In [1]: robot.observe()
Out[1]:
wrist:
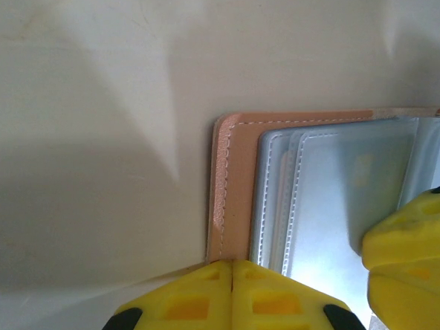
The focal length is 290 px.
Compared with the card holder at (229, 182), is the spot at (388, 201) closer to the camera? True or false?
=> false
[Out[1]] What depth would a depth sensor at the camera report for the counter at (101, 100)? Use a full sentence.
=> In camera coordinates, the counter at (101, 100) has a depth of 6.5cm.
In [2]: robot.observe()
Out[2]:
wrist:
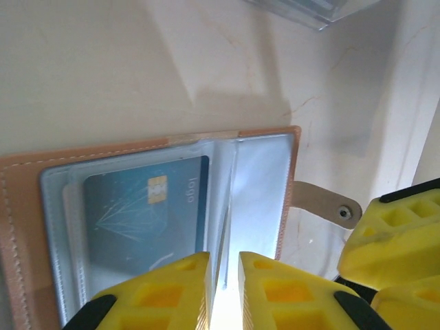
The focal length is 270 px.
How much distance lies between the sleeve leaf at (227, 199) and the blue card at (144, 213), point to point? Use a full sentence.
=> From the sleeve leaf at (227, 199) to the blue card at (144, 213) it is 4.6cm.
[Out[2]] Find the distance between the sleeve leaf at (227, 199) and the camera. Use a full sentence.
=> The sleeve leaf at (227, 199) sits 13.8cm from the camera.
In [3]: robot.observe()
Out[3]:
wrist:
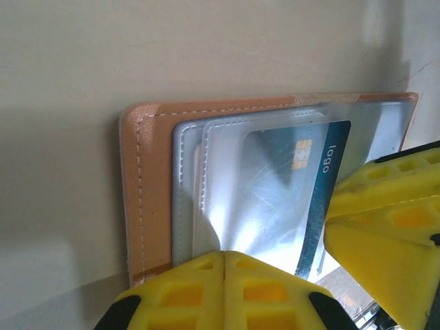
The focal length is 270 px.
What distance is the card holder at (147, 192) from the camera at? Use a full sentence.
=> From where the picture was taken, the card holder at (147, 192) is about 7.0cm away.
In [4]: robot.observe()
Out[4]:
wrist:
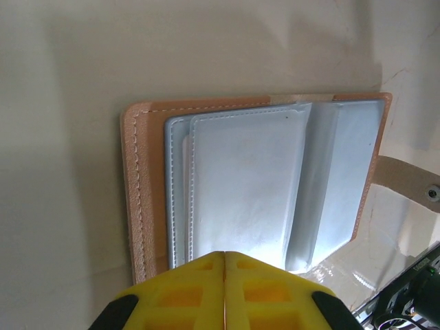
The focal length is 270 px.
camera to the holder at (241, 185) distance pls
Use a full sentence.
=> Looking through the camera, the holder at (241, 185) is about 10.2cm away.
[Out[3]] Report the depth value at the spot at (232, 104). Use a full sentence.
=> From the lens, the spot at (232, 104) is about 7.9cm away.
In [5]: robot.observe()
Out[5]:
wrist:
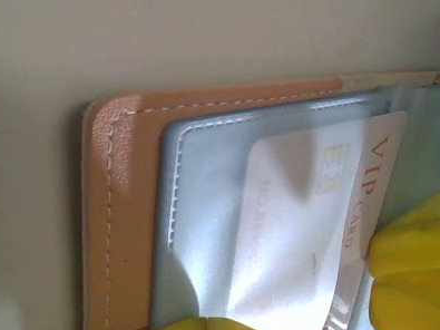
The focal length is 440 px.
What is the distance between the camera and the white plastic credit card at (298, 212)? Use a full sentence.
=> The white plastic credit card at (298, 212) lies at roughly 9.5cm from the camera.
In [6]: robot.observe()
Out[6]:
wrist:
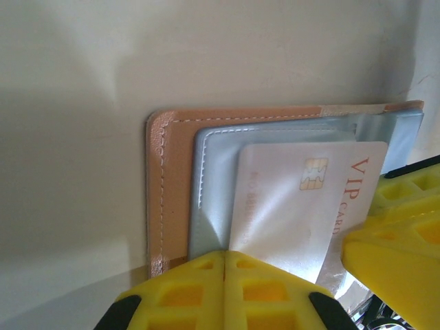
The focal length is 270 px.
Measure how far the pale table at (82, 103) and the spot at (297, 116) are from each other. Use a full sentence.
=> Going straight from the pale table at (82, 103) to the spot at (297, 116) covers 6.4cm.
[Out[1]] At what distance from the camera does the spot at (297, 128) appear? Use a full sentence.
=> The spot at (297, 128) sits 8.5cm from the camera.
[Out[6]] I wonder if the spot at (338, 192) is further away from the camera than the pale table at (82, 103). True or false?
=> true
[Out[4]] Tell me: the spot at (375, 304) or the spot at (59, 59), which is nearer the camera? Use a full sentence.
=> Depth-wise, of the spot at (375, 304) and the spot at (59, 59), the nearer is the spot at (59, 59).
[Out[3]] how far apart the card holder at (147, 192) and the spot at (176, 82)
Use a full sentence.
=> The card holder at (147, 192) and the spot at (176, 82) sit about 3.0cm from each other.
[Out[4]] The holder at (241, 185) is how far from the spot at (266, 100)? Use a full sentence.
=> Measured in 3D, the distance from the spot at (266, 100) to the holder at (241, 185) is 3.5cm.
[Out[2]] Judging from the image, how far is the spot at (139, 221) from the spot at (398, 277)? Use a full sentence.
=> The distance of the spot at (139, 221) from the spot at (398, 277) is about 11.2cm.
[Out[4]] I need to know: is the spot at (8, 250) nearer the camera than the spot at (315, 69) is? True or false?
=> true
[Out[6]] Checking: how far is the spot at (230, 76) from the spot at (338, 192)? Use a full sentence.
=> The distance from the spot at (230, 76) to the spot at (338, 192) is 5.7cm.
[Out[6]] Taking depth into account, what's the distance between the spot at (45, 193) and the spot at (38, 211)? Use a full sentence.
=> The Euclidean distance from the spot at (45, 193) to the spot at (38, 211) measures 0.5cm.
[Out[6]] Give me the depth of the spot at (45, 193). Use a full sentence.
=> The distance from the camera to the spot at (45, 193) is 5.8cm.
